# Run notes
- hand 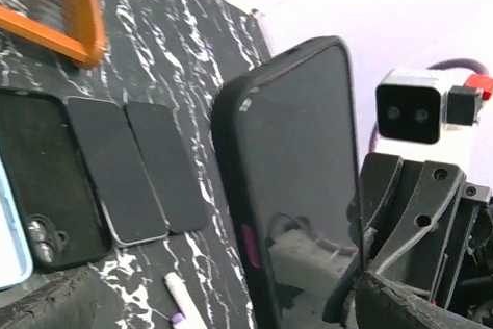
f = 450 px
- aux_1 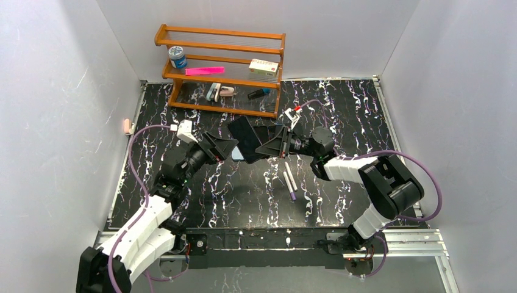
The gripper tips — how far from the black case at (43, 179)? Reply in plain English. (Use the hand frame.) Looks like 25.9 centimeters.
